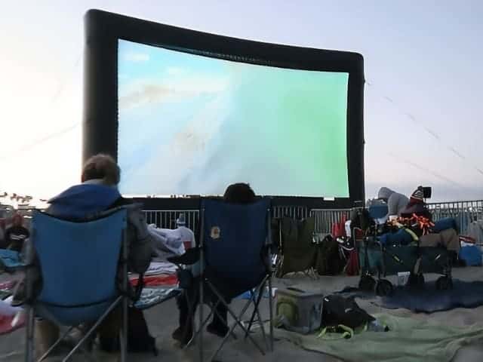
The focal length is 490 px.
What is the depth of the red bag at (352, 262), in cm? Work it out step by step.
Endpoints: (355, 249), (349, 275)
Physical span ≈ 29.6 cm
Apparent span = √((355 - 349)² + (275 - 249)²) = 27 px
Depth = focal length × physical span / apparent span = 490 × 29.6 / 27 = 537.2 cm
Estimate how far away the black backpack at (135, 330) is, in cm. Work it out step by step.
Endpoints: (98, 338), (155, 338)
Physical span ≈ 27.6 cm
Apparent span = 155 - 98 = 57 px
Depth = focal length × physical span / apparent span = 490 × 27.6 / 57 = 237.3 cm
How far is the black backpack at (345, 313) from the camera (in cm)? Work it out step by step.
Endpoints: (321, 315), (375, 318)
Physical span ≈ 31.3 cm
Apparent span = √((375 - 321)² + (318 - 315)²) = 54 px
Depth = focal length × physical span / apparent span = 490 × 31.3 / 54 = 284.0 cm
